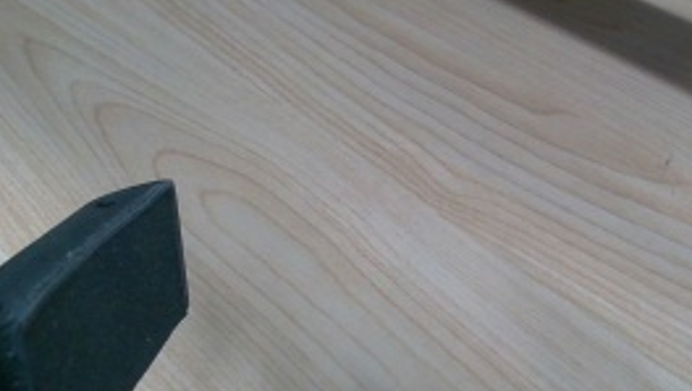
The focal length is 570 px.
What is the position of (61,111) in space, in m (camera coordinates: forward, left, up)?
(0.281, 0.133, 0.040)

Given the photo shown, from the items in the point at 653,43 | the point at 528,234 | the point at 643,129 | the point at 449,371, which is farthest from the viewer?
the point at 653,43

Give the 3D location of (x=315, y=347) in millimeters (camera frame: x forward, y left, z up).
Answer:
(205, 10, -53)

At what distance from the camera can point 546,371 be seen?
0.20m

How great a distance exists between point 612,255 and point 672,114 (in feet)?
0.46

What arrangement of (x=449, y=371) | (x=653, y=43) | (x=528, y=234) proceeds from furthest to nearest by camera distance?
(x=653, y=43)
(x=528, y=234)
(x=449, y=371)

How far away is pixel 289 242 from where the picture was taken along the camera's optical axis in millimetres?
238

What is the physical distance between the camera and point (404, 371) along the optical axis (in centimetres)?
20.1

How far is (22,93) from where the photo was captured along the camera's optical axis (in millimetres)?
287

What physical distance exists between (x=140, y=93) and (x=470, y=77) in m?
0.18

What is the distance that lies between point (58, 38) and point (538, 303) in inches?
11.22

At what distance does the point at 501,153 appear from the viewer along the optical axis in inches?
11.45

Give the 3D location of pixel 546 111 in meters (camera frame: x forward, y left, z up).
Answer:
(0.321, -0.117, 0.049)

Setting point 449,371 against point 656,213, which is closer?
point 449,371

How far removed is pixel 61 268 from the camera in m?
0.07

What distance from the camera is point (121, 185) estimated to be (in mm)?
252

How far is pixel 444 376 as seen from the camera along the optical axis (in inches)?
7.92

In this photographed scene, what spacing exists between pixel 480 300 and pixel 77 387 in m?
0.18

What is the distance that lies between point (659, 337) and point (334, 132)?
0.567ft

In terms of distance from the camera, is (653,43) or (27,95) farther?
(653,43)

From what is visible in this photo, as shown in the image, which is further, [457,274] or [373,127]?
[373,127]

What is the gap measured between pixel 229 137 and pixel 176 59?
74 mm

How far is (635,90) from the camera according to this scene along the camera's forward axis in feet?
1.13
